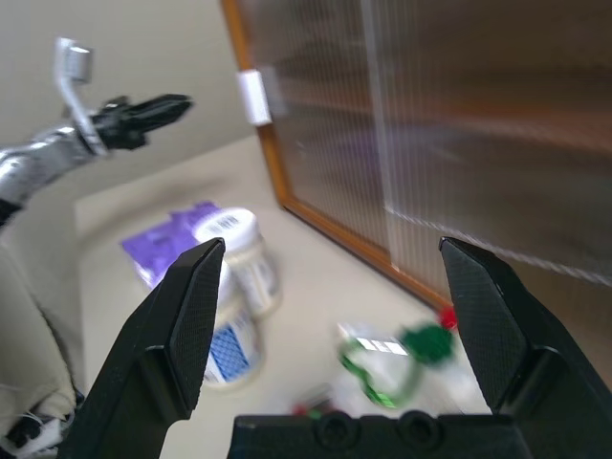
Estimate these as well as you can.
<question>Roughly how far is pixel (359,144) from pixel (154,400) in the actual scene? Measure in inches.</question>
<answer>11.0 in</answer>
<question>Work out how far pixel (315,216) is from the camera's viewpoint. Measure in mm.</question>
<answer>462 mm</answer>
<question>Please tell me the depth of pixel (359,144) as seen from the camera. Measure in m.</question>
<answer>0.318 m</answer>
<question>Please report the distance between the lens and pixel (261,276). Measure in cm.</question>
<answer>34.7 cm</answer>
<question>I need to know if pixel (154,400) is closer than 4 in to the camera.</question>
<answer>Yes</answer>
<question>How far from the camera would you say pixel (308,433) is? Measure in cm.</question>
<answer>6.0 cm</answer>
